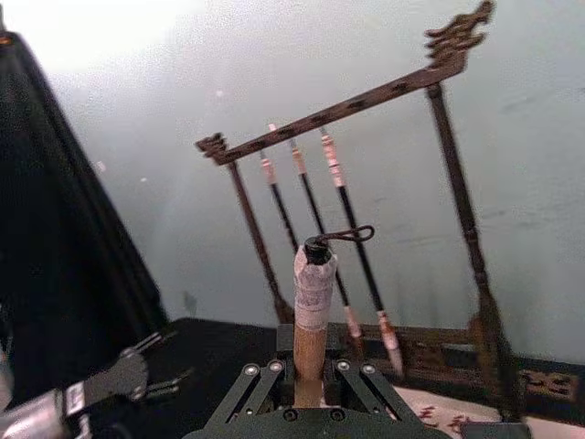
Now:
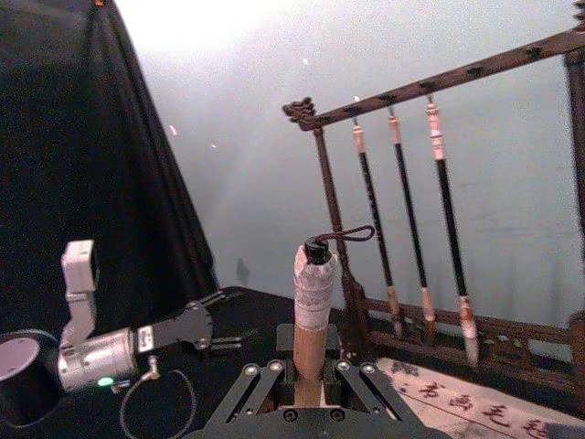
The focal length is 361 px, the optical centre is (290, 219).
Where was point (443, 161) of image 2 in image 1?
[343, 188]
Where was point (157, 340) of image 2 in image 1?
[88, 397]
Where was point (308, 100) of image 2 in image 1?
[218, 135]
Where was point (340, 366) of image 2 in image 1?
on the gripper
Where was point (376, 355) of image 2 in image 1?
hidden
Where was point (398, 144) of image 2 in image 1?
[303, 174]
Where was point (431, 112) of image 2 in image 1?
[326, 143]
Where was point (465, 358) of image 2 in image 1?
[391, 367]
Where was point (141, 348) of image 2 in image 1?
[70, 410]
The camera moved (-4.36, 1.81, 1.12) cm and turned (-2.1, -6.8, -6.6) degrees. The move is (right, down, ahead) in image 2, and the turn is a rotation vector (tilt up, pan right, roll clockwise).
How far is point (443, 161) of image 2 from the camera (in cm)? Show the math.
Match in image 1: (343, 188)
Lens distortion: small
Corrected for the turn = (343, 188) rotated by (2.1, 6.8, 6.6) degrees = (392, 183)
Parallax in x = 392 − 443 = -51 px
Pixels from centre = 392 − 290 = 102 px
Depth = (focal length × move right − pixels from centre × move ahead) ÷ parallax = (361 × (-4.36) − 102 × 1.12) ÷ (-51) = (-1573.96 − 114.24) ÷ (-51) = -1688.2 ÷ (-51) = 33.1 cm
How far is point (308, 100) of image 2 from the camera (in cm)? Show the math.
Match in image 1: (218, 135)
Lens distortion: small
Corrected for the turn = (218, 135) rotated by (2.1, 6.8, 6.6) degrees = (272, 117)
Parallax in x = 272 − 308 = -36 px
Pixels from centre = 272 − 290 = -18 px
Depth = (focal length × move right − pixels from centre × move ahead) ÷ parallax = (361 × (-4.36) − (-18) × 1.12) ÷ (-36) = (-1573.96 − (-20.16)) ÷ (-36) = -1553.8 ÷ (-36) = 43.2 cm
